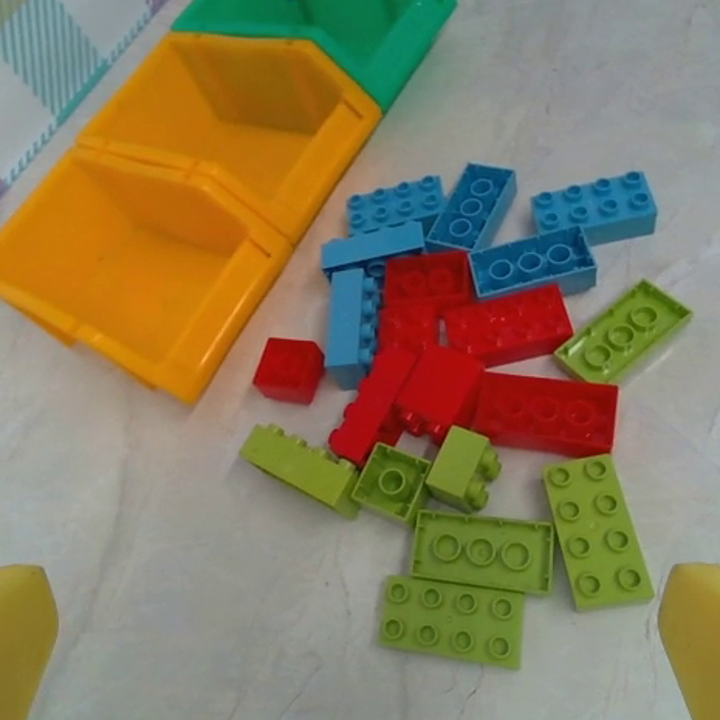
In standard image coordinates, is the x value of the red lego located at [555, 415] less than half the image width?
no

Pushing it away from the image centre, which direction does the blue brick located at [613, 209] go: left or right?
right

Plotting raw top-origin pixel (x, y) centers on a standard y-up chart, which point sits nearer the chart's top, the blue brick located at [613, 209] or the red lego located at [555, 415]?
the red lego

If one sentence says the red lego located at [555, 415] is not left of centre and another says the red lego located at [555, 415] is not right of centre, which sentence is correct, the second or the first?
the first

